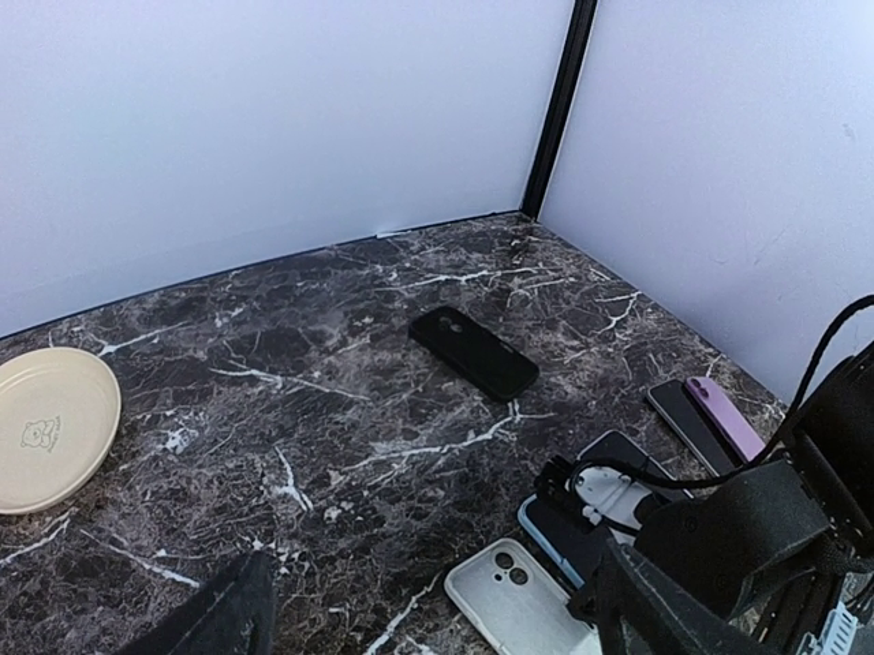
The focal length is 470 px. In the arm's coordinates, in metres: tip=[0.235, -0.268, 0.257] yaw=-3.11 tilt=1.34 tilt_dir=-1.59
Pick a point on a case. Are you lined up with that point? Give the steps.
Case: pixel (526, 601)
Spot straight below the gripper: below the image
Error right in the image ≈ 0.116 m
Error up in the image ≈ 0.082 m
Image right, in the arm's axes = (cos(yaw), sin(yaw)) = (cos(-3.11), sin(-3.11)) = (-1.000, -0.032)
Image up, in the arm's axes = (-sin(yaw), cos(yaw)) = (0.032, -1.000)
Move = error right · image right + error up · image up = 0.116 · (-1.000, -0.032) + 0.082 · (0.032, -1.000) = (-0.113, -0.086) m
New position = tip + move = (0.235, -0.268) + (-0.113, -0.086) = (0.122, -0.354) m
Length of the move = √((-0.113)² + (-0.086)²) = 0.142 m
Lined up (within 0.02 m)? 0.142 ≥ 0.02, so no
